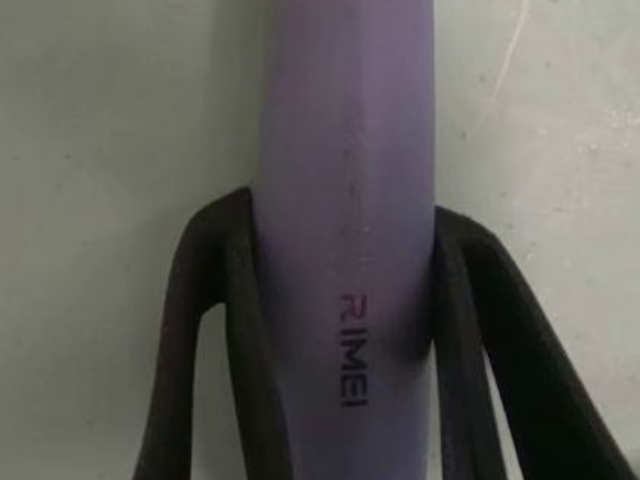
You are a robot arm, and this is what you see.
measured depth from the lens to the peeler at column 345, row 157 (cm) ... 10.6
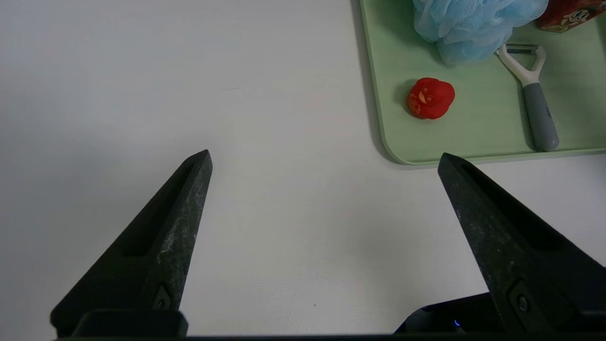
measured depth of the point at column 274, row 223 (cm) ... 28.7
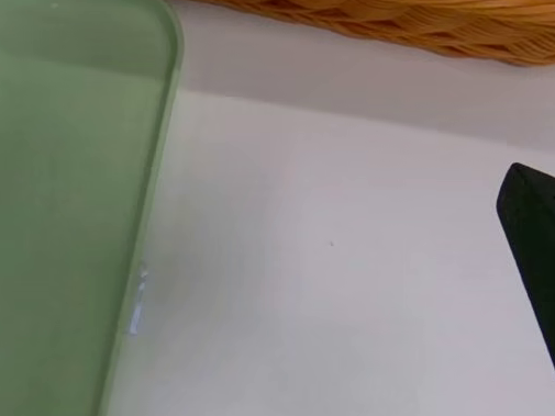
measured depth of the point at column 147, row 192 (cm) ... 30.5
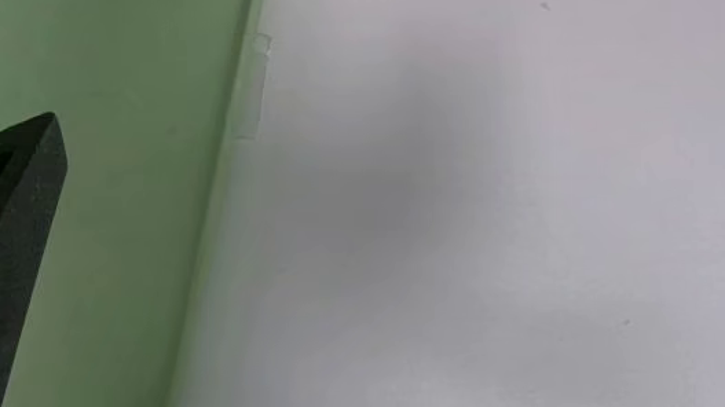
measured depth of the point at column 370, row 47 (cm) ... 25.4
